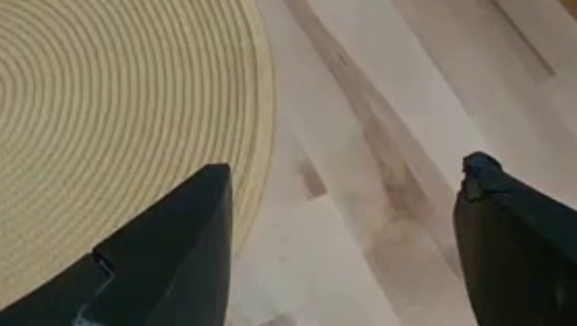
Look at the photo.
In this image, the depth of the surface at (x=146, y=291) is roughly 7 centimeters.
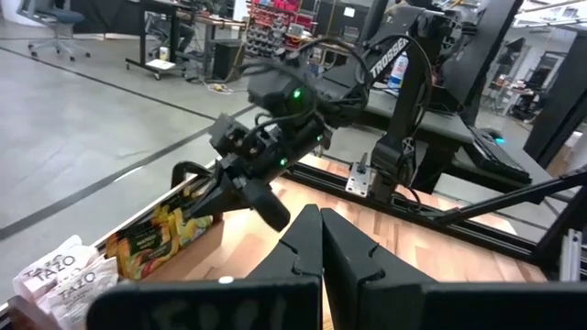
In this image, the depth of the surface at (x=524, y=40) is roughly 414 centimeters.
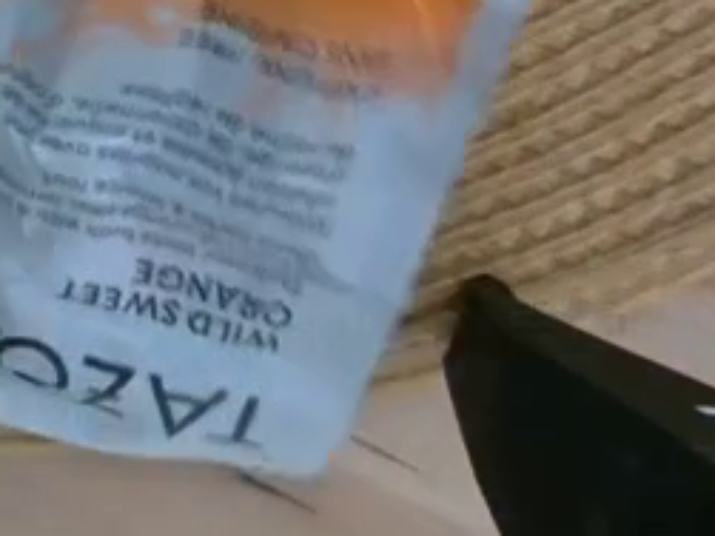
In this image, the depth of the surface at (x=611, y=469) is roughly 9 centimeters.
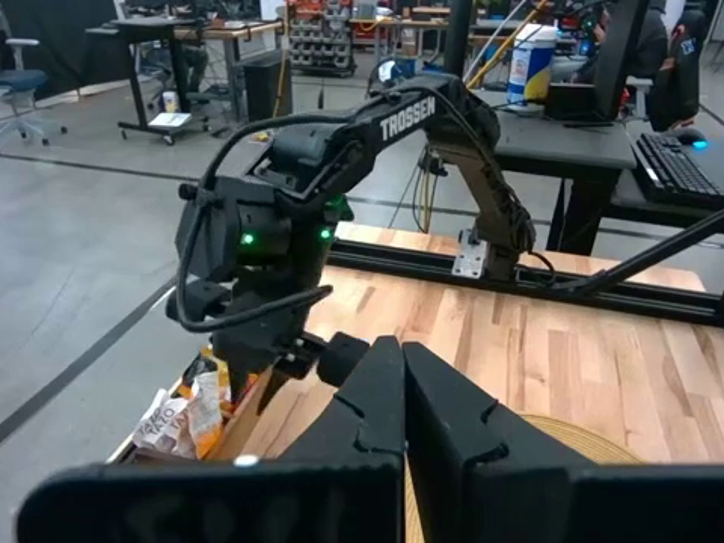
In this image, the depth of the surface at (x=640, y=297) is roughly 74 centimeters.
